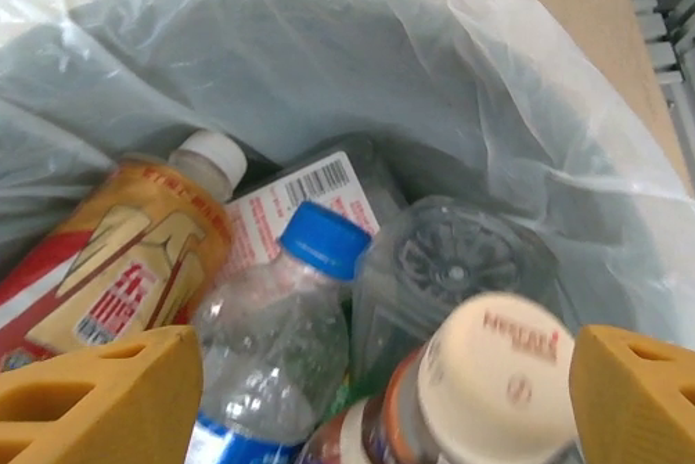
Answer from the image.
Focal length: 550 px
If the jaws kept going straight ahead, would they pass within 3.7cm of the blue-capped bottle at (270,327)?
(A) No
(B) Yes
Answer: (A)
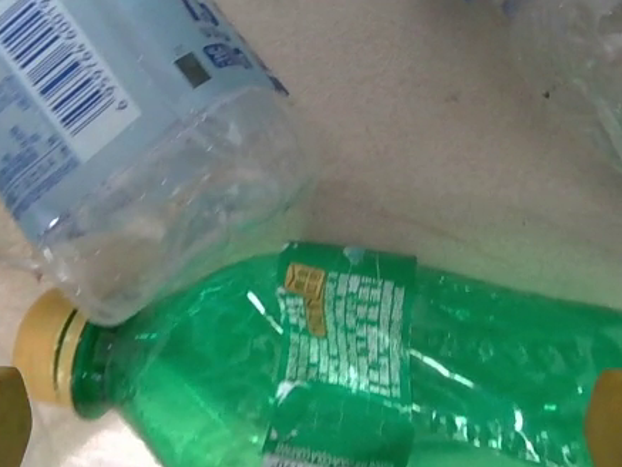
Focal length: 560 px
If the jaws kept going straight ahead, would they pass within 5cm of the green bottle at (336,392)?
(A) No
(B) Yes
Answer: (B)
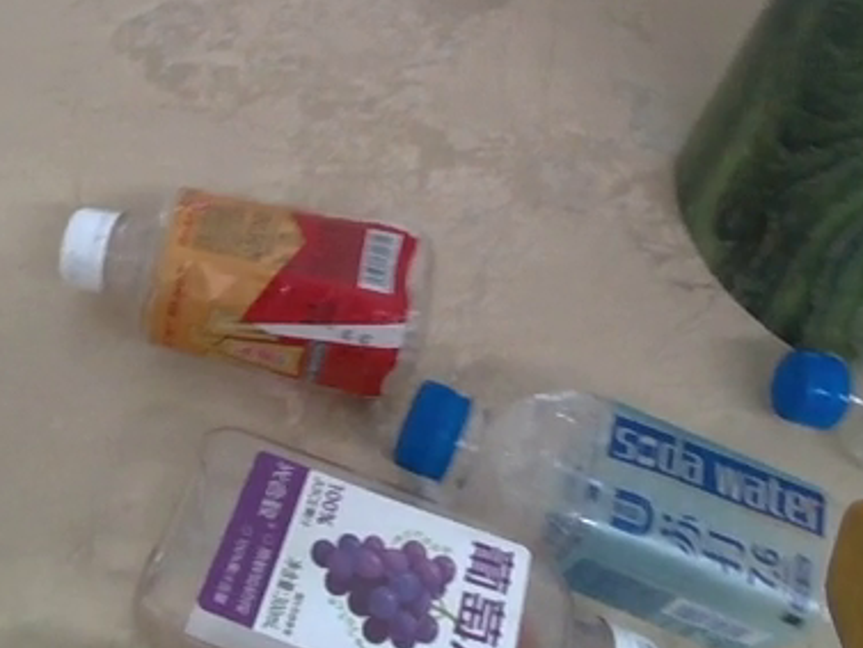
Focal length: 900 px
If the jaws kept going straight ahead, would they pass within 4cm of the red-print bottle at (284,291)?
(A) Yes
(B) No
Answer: (B)
